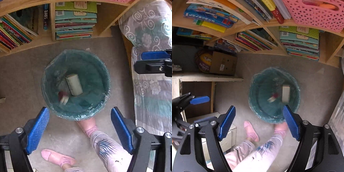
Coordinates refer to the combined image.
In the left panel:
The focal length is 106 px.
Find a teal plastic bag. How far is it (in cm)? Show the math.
Position in the image: (105, 83)
Edge pixels: (75, 49), (75, 120)
Size in the image = 120 - 49 = 71 px
Physical size: about 24.1 cm
Depth = focal length * physical size / size in the image = 106 * 24.1 / 71 = 36.0 cm
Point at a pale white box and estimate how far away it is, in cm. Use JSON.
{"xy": [74, 84], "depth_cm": 50.2}
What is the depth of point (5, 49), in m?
0.452
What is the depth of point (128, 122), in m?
0.087
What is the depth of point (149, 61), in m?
0.111
